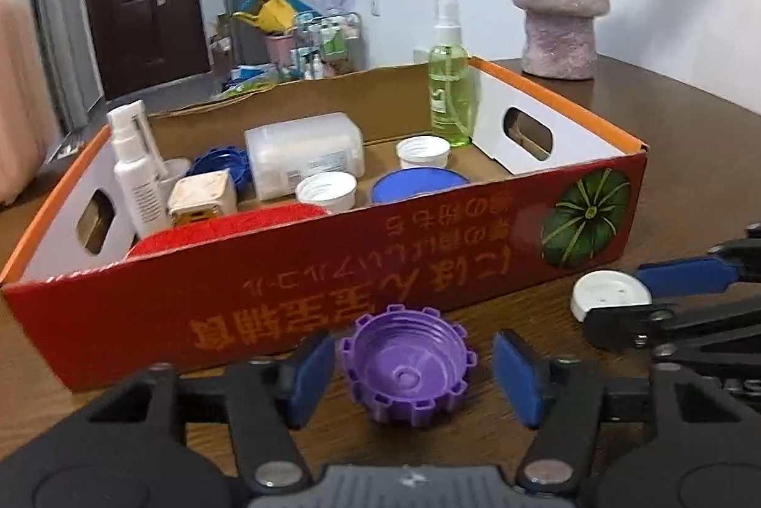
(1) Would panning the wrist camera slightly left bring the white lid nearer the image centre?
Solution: no
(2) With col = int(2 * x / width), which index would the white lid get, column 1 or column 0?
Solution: column 1
